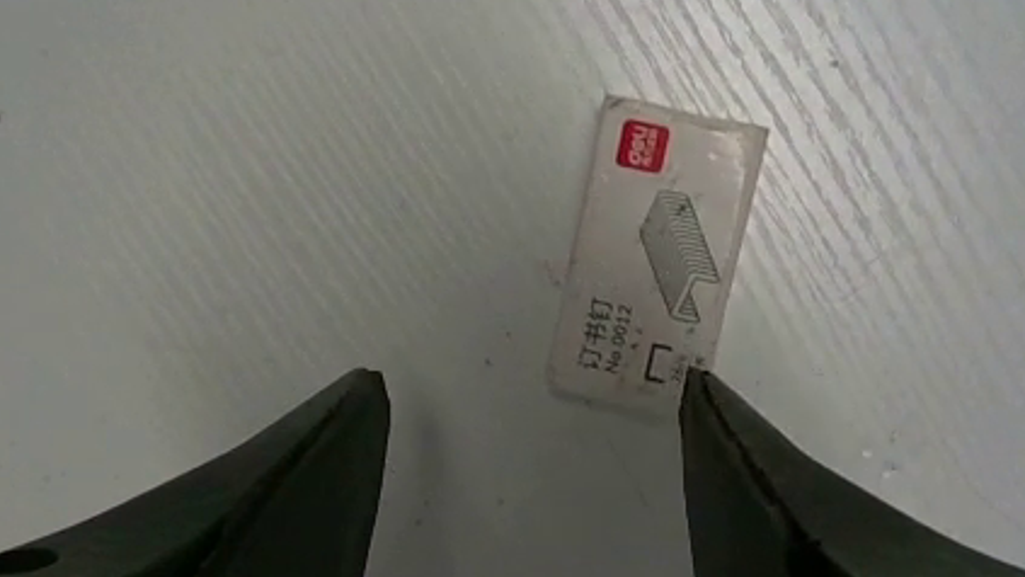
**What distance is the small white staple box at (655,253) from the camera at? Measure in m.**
I'd estimate 0.171 metres.

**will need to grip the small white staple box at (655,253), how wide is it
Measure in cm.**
Probably around 2.9 centimetres.

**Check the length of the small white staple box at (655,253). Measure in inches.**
It comes to about 2.1 inches.

